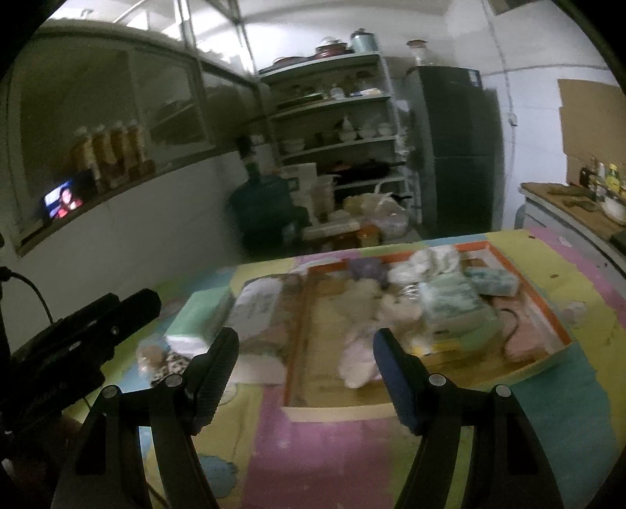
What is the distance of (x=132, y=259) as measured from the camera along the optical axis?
47.1 cm

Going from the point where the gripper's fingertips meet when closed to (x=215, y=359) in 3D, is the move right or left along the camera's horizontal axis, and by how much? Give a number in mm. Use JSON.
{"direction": "left", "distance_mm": 39}

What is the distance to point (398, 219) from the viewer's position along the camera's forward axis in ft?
3.285

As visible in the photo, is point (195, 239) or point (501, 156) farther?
point (501, 156)

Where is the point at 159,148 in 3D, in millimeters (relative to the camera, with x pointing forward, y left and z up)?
(569, 457, 362)

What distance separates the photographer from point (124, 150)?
430 millimetres

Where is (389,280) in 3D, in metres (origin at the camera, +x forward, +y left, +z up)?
(0.286, -0.099, -0.016)

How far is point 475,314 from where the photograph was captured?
175 millimetres

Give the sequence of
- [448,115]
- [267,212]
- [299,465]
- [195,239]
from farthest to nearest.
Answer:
[448,115], [267,212], [195,239], [299,465]

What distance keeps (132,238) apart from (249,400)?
0.497 meters

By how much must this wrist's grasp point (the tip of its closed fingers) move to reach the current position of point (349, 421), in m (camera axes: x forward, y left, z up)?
(0.053, -0.035, -0.101)

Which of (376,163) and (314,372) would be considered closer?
(314,372)

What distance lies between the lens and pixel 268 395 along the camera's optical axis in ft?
0.743

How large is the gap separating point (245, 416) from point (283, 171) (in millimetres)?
1251

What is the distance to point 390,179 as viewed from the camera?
5.903 feet

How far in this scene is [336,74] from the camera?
5.347 ft

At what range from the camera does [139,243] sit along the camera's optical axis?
1.645 feet

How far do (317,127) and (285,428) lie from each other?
2.156m

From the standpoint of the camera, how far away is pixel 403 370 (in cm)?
8.0

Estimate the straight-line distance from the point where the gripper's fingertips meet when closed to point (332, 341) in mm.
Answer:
152

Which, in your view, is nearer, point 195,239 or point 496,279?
point 496,279

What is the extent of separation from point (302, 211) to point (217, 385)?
1261mm

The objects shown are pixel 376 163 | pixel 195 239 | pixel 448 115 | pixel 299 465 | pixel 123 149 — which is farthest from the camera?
pixel 376 163

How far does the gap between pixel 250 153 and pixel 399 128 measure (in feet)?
4.197

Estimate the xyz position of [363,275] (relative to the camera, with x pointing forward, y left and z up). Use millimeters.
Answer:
(298, -70, -10)

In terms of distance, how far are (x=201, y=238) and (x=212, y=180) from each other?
0.273 meters

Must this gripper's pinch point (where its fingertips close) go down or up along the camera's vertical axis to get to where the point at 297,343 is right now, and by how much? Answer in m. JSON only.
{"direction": "down", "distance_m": 0.046}
